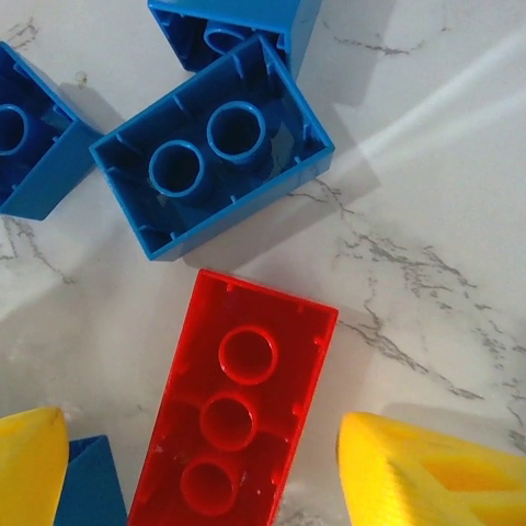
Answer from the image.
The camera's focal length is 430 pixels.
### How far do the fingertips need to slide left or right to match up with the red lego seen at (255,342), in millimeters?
Should be 12 mm right.

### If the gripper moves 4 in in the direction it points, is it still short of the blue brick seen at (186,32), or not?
no

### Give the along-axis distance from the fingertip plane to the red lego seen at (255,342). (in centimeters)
Approximately 1.2 cm.

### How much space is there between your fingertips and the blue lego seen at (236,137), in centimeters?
I'd put it at 6.9 cm.

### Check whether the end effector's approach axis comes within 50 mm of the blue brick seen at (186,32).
no

